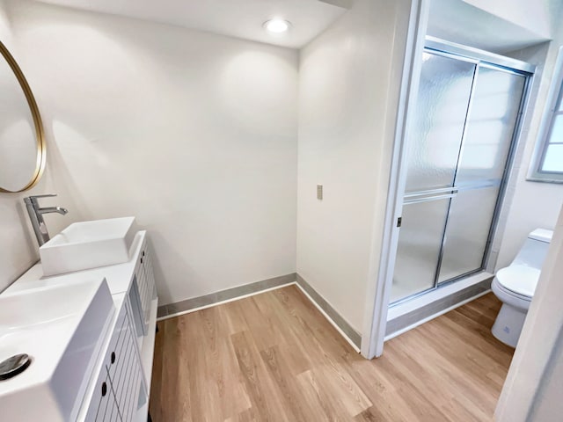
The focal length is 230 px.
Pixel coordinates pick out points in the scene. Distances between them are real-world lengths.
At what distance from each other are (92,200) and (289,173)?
1.53 m

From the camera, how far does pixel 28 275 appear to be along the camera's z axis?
3.57 ft

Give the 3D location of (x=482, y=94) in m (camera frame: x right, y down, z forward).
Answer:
(1.63, -0.94, 1.83)

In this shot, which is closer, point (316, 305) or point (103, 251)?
point (103, 251)

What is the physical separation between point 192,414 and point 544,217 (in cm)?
301

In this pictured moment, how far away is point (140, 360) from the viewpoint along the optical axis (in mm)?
1098

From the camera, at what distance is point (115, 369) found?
83 centimetres

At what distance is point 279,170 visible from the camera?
2.09 metres

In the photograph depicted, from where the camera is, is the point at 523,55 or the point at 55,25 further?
the point at 523,55

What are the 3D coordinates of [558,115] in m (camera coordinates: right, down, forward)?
(2.23, -0.77, 1.82)

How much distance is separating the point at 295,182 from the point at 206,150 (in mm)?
856

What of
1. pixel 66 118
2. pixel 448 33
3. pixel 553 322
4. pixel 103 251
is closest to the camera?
pixel 553 322

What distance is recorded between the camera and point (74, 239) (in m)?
1.33

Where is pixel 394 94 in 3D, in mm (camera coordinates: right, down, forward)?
(582, -600, 1164)

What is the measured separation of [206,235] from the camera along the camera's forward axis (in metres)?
1.96

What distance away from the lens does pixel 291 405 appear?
1293mm

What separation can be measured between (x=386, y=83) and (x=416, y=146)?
0.62 metres

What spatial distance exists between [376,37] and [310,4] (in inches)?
17.5

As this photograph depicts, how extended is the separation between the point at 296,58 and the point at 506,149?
2088mm

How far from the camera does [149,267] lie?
5.41ft

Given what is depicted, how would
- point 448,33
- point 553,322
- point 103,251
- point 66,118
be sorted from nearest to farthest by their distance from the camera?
point 553,322
point 103,251
point 66,118
point 448,33

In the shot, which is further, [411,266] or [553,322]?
[411,266]

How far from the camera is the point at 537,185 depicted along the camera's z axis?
1.95 meters
